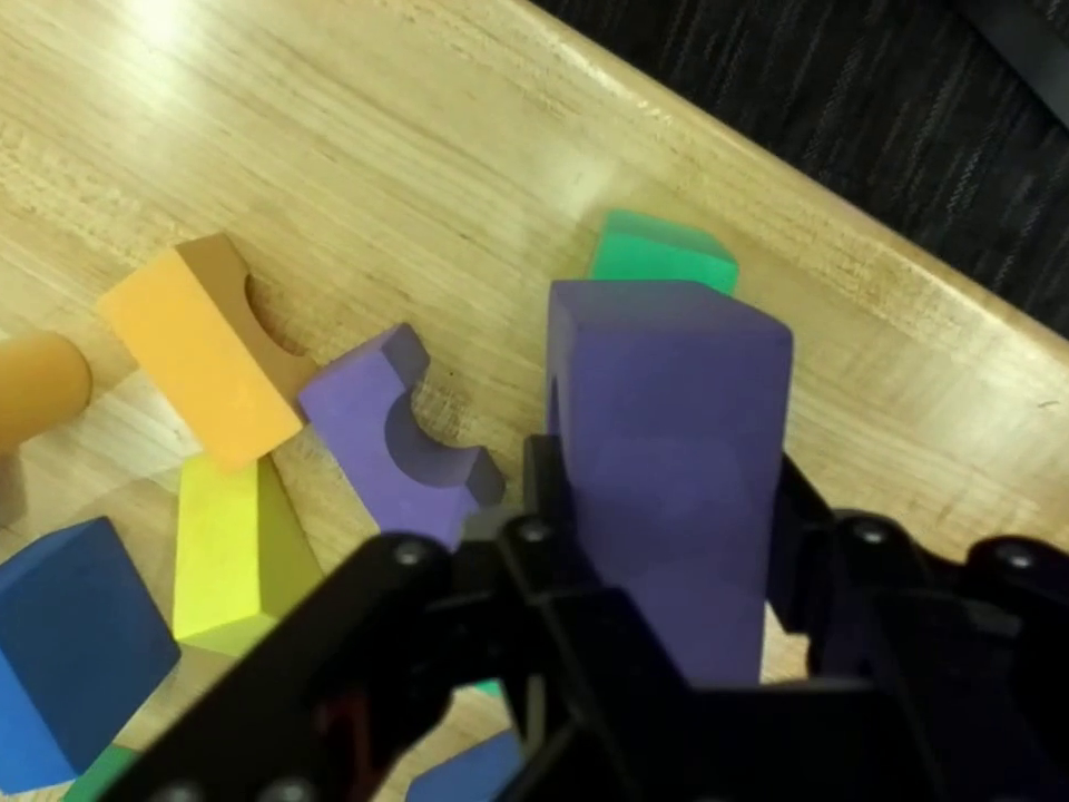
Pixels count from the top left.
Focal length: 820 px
When a scanner sweeps this picture from top to bottom, does it reach the blue block located at (47, 649) later than the big purple block located at (423, 482)? Yes.
If the image were flipped only top to bottom, which side of the blue block located at (47, 649) would the big purple block located at (423, 482) be on, right or left? Right.
To move the yellow block located at (231, 380) away from the middle of the image, do I slide it right or left? Left.
Which side of the photo is the blue block located at (47, 649) on, right or left? Left.
A person facing toward the camera: which side of the yellow block located at (231, 380) is the big purple block located at (423, 482) on for them, left or right? Left.
